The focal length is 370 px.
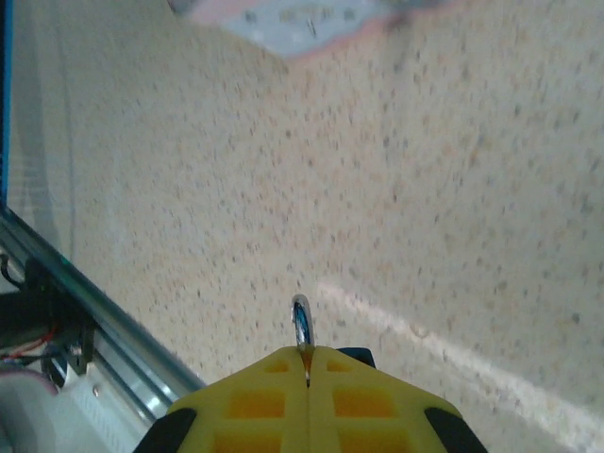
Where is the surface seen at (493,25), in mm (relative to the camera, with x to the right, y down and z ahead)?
(76, -82, 146)

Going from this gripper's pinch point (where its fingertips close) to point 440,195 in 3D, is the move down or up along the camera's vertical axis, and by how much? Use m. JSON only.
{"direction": "up", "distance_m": 0.050}

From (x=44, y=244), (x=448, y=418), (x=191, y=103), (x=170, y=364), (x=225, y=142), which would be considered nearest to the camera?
(x=448, y=418)

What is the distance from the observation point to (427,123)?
0.164 meters

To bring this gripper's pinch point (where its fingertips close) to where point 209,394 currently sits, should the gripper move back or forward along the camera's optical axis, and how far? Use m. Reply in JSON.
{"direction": "back", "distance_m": 0.025}

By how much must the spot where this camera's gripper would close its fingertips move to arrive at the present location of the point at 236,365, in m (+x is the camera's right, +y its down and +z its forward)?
(-0.047, 0.058, 0.160)

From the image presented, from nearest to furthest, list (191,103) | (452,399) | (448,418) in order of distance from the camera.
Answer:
1. (448,418)
2. (452,399)
3. (191,103)

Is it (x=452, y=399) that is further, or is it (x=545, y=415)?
(x=452, y=399)

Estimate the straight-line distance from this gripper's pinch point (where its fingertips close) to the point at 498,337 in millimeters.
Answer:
98

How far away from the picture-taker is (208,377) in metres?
0.274

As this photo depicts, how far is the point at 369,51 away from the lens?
180mm

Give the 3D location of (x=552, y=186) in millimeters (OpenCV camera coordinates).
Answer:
(93, -16, 136)

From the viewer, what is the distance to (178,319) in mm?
295

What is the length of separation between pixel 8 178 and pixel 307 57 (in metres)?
0.602

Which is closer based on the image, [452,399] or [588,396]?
[588,396]

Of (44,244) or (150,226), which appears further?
(44,244)

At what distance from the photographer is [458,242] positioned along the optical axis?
159 millimetres

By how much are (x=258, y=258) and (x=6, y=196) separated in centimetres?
61.4

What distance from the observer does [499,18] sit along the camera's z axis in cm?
14.4

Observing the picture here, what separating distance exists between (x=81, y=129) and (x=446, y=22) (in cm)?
38.5

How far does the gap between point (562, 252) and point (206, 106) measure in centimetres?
22.8

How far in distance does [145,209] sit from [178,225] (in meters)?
0.052

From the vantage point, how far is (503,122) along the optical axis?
14.5cm

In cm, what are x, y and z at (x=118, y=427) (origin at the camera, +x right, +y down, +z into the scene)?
(-18.8, 20.0, 37.1)

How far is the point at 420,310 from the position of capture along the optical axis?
0.170 m

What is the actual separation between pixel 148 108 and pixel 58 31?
0.748 feet

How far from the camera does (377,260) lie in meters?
0.183
